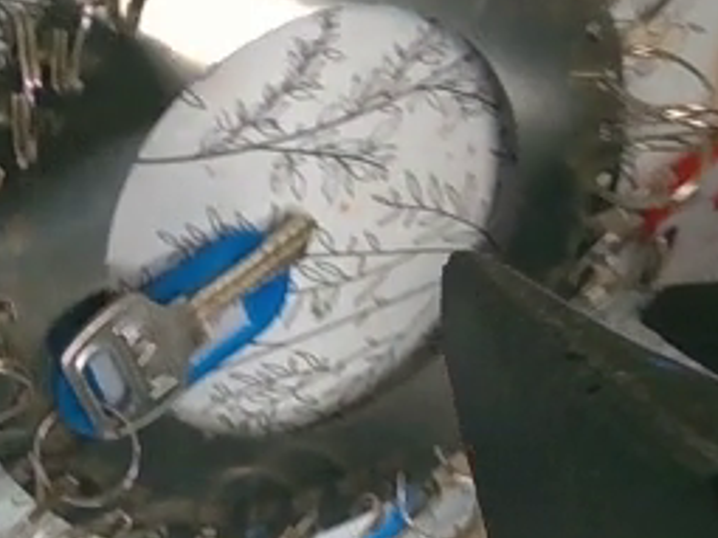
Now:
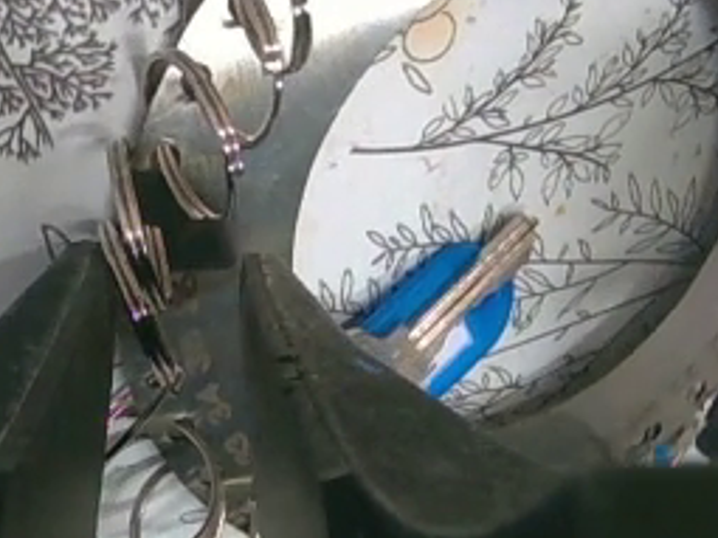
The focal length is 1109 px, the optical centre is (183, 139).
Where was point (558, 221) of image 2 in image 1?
[343, 217]
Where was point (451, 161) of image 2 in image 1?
[232, 167]
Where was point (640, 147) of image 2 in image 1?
[414, 148]
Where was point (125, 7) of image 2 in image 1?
out of view
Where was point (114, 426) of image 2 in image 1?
out of view
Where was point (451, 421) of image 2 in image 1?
on the gripper
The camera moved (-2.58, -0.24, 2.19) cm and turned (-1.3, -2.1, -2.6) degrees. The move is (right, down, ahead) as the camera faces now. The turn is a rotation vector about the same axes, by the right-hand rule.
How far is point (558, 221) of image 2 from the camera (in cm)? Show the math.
Same point in image 1: (343, 217)
Lens distortion: small
Corrected for the turn = (343, 217) rotated by (1.3, 2.1, 2.6) degrees = (381, 200)
Parallax in x = 381 - 558 = -177 px
Pixels from centre = 381 - 183 = 198 px
Depth = (focal length * move right - pixels from centre * move ahead) / parallax = (1109 * (-2.58) - 198 * 2.19) / (-177) = (-2861.22 - 433.62) / (-177) = -3294.84 / (-177) = 18.6 cm
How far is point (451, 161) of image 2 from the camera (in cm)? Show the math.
Same point in image 1: (232, 167)
Lens distortion: small
Corrected for the turn = (232, 167) rotated by (1.3, 2.1, 2.6) degrees = (272, 145)
Parallax in x = 272 - 451 = -179 px
Pixels from centre = 272 - 183 = 89 px
Depth = (focal length * move right - pixels from centre * move ahead) / parallax = (1109 * (-2.58) - 89 * 2.19) / (-179) = (-2861.22 - 194.91) / (-179) = -3056.13 / (-179) = 17.1 cm
